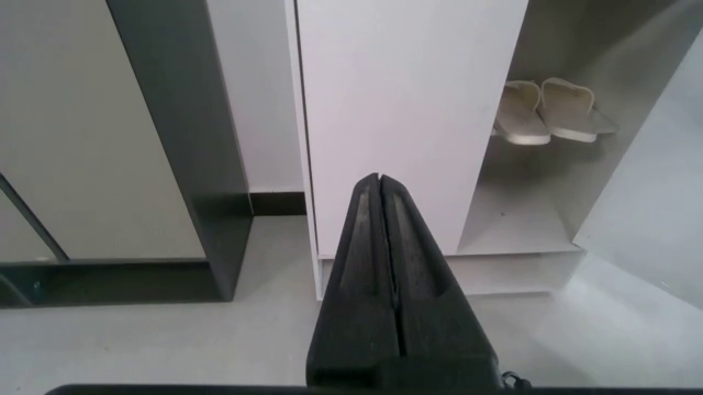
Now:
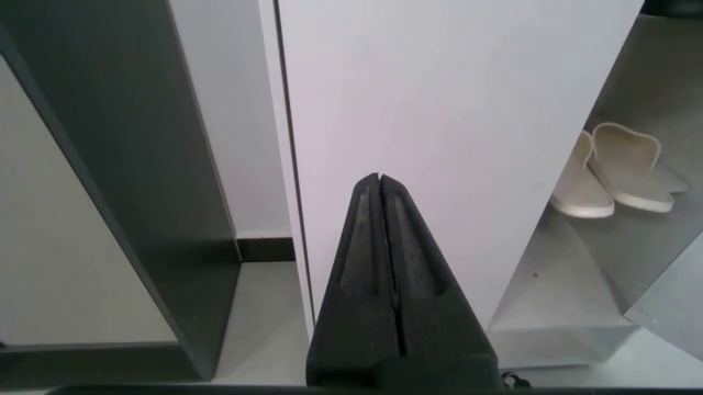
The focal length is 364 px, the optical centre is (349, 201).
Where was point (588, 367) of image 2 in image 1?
[549, 294]
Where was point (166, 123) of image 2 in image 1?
[200, 78]
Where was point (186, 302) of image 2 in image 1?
[213, 227]
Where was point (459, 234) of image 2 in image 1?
[428, 154]
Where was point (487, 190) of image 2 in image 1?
[446, 115]
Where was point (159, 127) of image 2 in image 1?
[196, 80]
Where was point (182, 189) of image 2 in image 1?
[211, 134]
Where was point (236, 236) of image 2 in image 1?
[249, 190]
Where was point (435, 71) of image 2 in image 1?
[402, 18]
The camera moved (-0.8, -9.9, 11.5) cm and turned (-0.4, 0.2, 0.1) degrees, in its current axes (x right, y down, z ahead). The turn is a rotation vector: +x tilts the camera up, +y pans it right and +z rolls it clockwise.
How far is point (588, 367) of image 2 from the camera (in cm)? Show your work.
Match in image 1: (549, 294)
Lens distortion: small
Corrected for the turn = (549, 294) rotated by (0.4, -0.2, -0.1) degrees = (547, 291)
Disparity in y = 291 - 367 = -76 px
Pixels from centre = 291 - 201 = 90 px
Depth = (focal length * move down - pixels from centre * move ahead) / disparity = (364 * (-9.9) - 90 * 11.5) / (-76) = (-3603.6 - 1035) / (-76) = -4638.6 / (-76) = 61.0 cm
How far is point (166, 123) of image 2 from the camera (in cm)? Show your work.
Match in image 1: (200, 78)
Lens distortion: small
Corrected for the turn = (200, 78) rotated by (0.4, -0.2, -0.1) degrees = (198, 75)
Disparity in y = 75 - 123 = -48 px
Pixels from centre = 75 - 201 = -126 px
Depth = (focal length * move down - pixels from centre * move ahead) / disparity = (364 * (-9.9) - (-126) * 11.5) / (-48) = (-3603.6 - (-1449)) / (-48) = -2154.6 / (-48) = 44.9 cm
